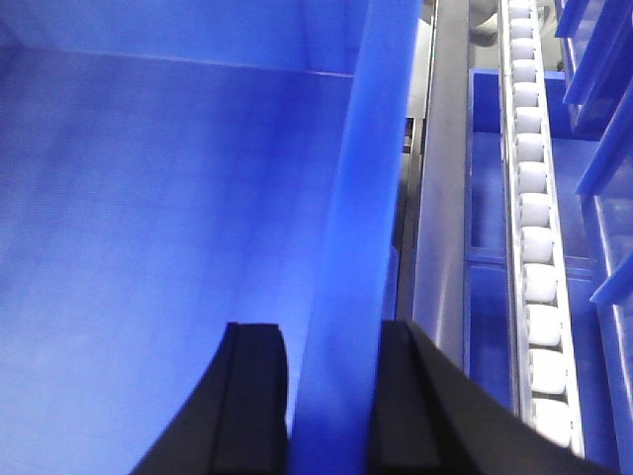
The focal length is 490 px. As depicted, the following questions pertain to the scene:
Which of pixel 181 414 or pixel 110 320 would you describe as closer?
pixel 181 414

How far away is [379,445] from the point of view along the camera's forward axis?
77 millimetres

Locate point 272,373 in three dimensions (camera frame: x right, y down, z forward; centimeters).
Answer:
(-0.8, 2.8, 9.2)

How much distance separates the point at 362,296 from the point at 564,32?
600 millimetres

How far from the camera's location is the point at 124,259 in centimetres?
28.5

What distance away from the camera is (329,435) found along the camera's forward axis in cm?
8.5

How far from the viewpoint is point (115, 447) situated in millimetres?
242

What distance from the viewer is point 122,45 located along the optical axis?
33.4 cm

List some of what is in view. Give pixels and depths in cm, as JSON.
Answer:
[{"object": "roller strip", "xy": [534, 247], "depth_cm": 39.8}, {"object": "steel divider", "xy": [439, 198], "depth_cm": 37.3}]

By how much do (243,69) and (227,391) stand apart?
0.924ft

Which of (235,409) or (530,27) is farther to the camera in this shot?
(530,27)

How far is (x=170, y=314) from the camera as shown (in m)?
0.269

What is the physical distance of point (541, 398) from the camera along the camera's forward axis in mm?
332

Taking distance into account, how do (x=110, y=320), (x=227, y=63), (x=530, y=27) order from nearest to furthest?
(x=110, y=320) → (x=227, y=63) → (x=530, y=27)

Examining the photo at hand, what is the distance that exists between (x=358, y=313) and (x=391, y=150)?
0.138 ft

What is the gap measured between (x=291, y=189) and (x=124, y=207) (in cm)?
10.2

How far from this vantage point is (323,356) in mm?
92

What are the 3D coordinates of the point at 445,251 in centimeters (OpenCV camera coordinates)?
(9.3, 2.2, 34.7)
